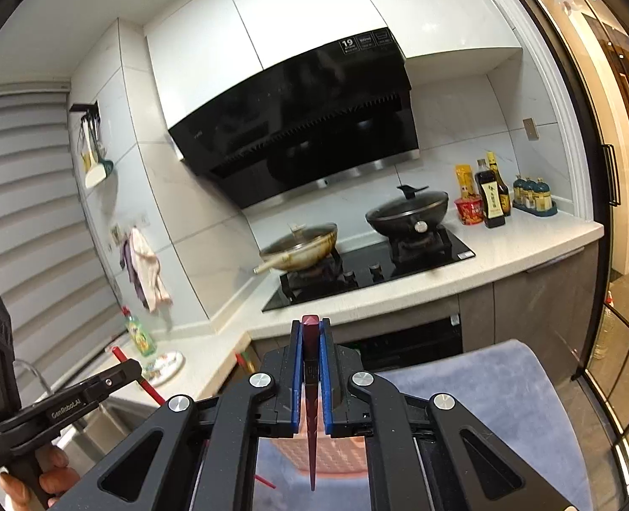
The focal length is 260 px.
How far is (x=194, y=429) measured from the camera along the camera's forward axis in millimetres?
59

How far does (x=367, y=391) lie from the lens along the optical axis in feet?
0.232

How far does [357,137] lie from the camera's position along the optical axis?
39.15 inches

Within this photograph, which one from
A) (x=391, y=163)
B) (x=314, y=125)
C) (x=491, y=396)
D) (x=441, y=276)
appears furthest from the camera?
(x=391, y=163)

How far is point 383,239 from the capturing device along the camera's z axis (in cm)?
120.1

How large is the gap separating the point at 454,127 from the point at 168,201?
1.262 metres

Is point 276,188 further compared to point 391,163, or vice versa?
point 276,188

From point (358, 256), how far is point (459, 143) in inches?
29.10

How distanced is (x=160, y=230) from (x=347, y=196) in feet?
2.712

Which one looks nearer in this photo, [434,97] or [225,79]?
[225,79]

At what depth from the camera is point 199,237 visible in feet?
3.119

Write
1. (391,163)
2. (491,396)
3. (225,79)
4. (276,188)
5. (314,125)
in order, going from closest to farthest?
(491,396), (225,79), (314,125), (391,163), (276,188)

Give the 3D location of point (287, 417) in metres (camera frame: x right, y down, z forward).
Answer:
(-0.008, 0.046, 0.065)

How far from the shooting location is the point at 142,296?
0.845m

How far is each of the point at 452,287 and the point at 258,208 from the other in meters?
0.966

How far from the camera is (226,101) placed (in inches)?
30.46

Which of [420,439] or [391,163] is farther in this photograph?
[391,163]

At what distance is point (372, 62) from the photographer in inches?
26.46

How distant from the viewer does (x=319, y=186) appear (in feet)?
3.844

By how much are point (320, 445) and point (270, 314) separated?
627mm

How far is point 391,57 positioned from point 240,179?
0.817 metres

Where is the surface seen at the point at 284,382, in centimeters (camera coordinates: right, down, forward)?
(-1.0, 4.2, 7.9)

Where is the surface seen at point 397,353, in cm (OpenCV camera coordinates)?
(26.8, 31.2, 77.0)
